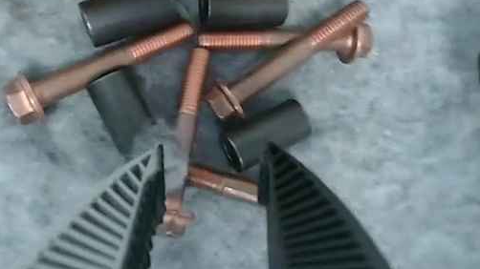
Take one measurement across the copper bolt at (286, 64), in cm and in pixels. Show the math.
True size ≈ 7.6 cm
Opposite edges: (212, 109), (364, 19)
Apparent size = √((364 - 212)² + (109 - 19)²) = 177 px
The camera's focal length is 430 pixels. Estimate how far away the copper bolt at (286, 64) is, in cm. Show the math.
Distance = focal length · true size / apparent size = 430 · 7.6 / 177 = 18.5 cm
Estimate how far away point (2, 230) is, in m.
0.169
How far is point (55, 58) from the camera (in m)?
0.175
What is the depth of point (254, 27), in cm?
18.2
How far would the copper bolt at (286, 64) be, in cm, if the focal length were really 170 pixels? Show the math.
Distance = focal length · true size / apparent size = 170 · 7.6 / 177 = 7.3 cm
